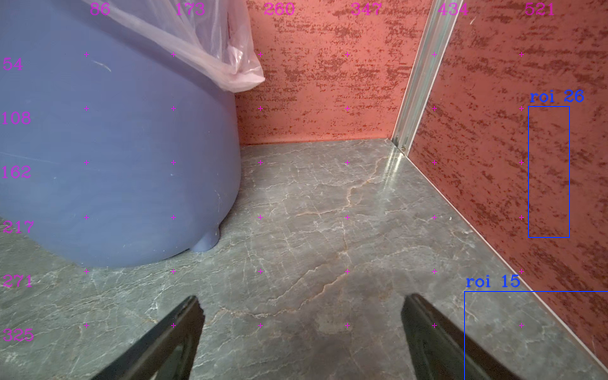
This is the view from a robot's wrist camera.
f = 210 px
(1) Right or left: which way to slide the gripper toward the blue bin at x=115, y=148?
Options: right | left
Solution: left
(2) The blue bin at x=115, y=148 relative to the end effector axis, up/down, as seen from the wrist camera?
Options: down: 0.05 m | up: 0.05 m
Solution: up: 0.05 m
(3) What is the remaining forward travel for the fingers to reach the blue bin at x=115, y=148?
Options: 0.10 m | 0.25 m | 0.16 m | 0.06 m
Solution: 0.06 m
